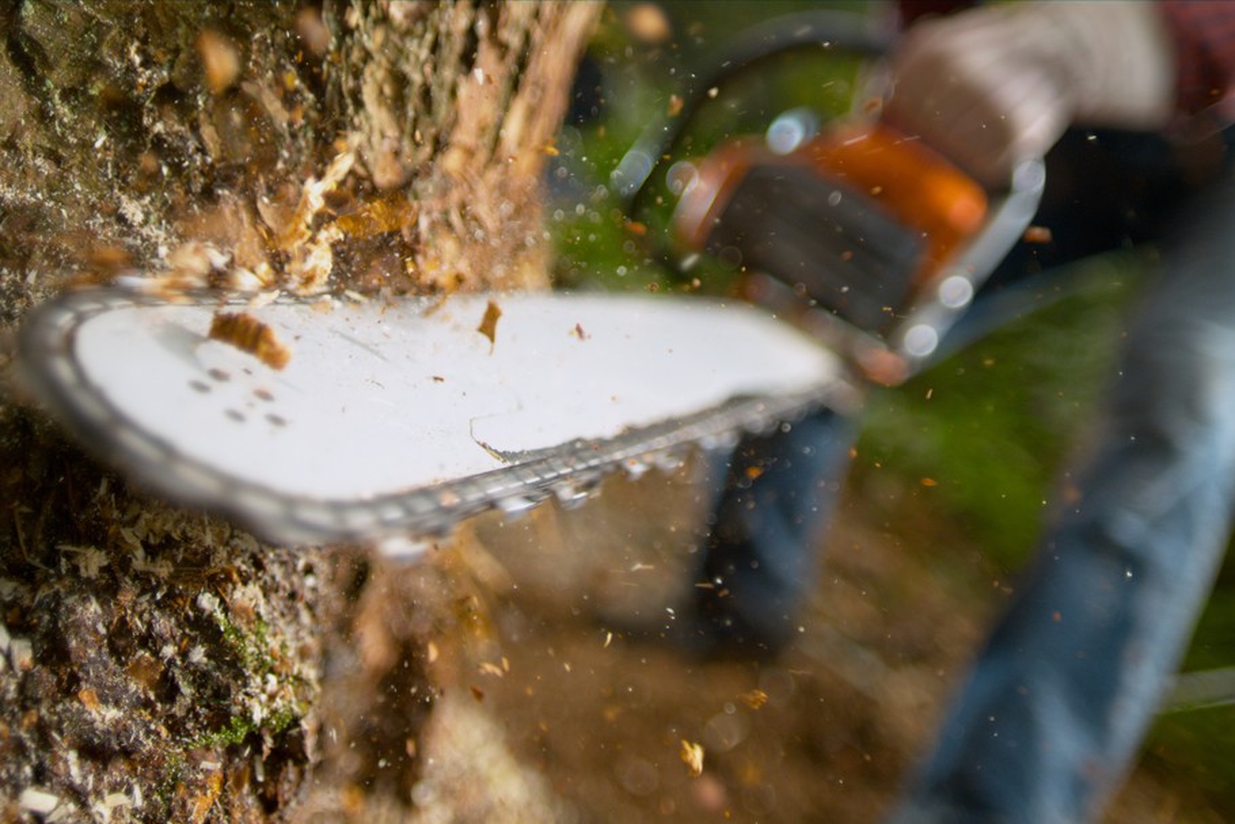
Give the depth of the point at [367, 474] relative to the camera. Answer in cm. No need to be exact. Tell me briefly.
Looks like 38 centimetres.
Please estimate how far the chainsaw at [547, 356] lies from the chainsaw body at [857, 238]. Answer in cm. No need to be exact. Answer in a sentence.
My estimate is 24 centimetres.
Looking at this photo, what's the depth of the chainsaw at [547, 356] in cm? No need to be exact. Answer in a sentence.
The chainsaw at [547, 356] sits about 51 centimetres away.
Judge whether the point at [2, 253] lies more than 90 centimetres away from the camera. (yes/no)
no
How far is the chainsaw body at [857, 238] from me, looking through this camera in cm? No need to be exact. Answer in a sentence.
I'd say 60 centimetres.
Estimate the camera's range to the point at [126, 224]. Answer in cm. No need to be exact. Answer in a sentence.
Its depth is about 45 centimetres.
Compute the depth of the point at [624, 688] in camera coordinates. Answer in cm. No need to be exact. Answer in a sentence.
That's 88 centimetres.
